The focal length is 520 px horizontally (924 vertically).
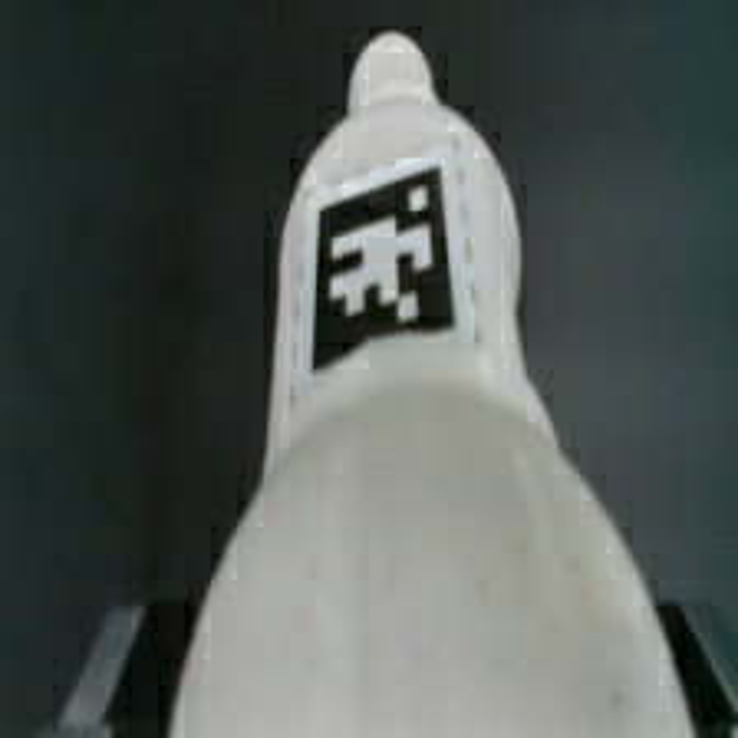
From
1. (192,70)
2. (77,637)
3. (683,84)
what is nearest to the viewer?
(77,637)

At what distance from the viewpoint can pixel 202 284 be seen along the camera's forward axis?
0.644 ft

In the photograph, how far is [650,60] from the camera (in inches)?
9.86

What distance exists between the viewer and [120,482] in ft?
0.611

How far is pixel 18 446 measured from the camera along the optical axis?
0.179 meters

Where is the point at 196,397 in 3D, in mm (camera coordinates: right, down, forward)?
(-66, 7, 194)

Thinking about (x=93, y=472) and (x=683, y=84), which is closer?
(x=93, y=472)

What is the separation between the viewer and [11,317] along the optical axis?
0.181 m

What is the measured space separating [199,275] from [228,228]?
0.015 m

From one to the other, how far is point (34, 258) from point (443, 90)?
0.529 ft

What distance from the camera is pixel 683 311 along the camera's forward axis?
246 millimetres

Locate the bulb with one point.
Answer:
(390,364)

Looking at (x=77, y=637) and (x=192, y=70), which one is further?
(x=192, y=70)

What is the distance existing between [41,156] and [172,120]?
45 millimetres

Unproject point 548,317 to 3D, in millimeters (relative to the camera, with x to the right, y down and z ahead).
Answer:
(77, -11, 230)

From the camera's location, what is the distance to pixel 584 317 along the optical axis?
23.4cm

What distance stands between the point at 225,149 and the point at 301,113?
0.031m

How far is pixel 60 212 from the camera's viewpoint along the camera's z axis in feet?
0.613
